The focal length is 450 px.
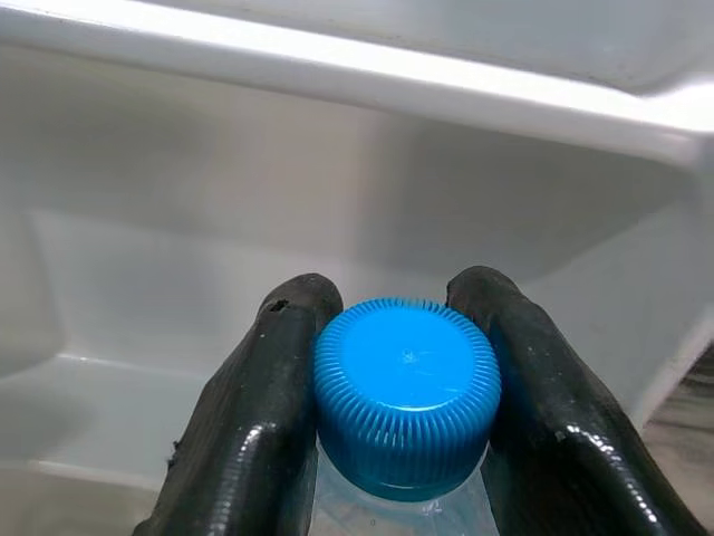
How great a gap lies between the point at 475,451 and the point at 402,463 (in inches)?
0.46

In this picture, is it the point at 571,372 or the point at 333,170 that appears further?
the point at 333,170

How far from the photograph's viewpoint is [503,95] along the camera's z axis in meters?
0.115

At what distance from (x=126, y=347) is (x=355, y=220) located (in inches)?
5.85

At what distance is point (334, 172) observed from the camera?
0.177m

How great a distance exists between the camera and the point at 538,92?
116mm

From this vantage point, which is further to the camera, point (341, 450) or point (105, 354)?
point (105, 354)

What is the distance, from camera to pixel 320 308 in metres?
0.082

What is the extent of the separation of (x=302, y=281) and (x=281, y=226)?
11.1 centimetres

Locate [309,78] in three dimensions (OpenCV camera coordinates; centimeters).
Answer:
(-1.3, -4.9, 12.1)

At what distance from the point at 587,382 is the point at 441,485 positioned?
2.6 cm

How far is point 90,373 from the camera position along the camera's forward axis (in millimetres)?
246

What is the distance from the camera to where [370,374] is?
66 millimetres

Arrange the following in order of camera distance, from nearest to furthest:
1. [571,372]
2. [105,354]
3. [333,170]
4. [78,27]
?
[571,372] < [78,27] < [333,170] < [105,354]

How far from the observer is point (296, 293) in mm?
83

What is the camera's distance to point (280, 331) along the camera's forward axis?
71 mm

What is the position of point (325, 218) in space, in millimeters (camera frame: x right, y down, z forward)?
(-14, -19, 192)

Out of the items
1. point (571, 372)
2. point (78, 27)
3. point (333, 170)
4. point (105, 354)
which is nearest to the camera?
point (571, 372)

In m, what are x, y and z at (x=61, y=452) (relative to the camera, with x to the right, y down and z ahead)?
(-0.143, 0.092, 0.218)

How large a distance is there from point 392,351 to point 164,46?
0.102 m

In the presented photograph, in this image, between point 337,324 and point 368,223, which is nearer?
point 337,324

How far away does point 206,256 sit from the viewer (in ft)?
0.687
